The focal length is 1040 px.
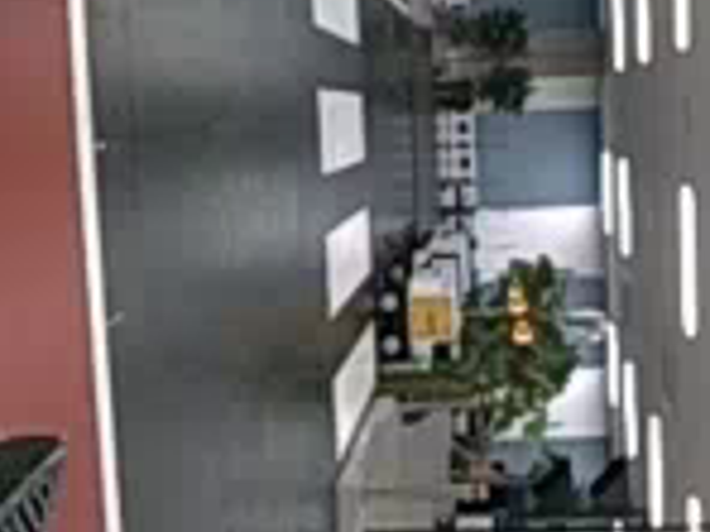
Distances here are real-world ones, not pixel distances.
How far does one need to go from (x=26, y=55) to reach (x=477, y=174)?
9119 millimetres

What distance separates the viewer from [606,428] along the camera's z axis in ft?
34.912

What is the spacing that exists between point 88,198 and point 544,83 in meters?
8.946

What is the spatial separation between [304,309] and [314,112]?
128.7 centimetres

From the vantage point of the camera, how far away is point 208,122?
166.78 inches

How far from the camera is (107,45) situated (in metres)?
3.189

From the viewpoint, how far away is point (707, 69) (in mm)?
7443

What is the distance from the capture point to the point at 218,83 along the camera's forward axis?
4.408m

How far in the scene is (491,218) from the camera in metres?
11.523

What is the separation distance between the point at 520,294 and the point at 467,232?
1758 mm

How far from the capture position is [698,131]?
783.4cm

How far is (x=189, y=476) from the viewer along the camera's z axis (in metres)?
3.864

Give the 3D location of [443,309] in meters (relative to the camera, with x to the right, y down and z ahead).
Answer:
(0.783, 0.361, 8.951)

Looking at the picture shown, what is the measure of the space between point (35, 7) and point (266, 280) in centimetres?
257.5

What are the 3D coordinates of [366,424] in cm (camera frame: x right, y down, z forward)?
(11.5, 116.8, 789.7)

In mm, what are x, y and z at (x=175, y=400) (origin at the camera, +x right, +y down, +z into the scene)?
(-613, 462, 3763)

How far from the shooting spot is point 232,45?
459.0 centimetres
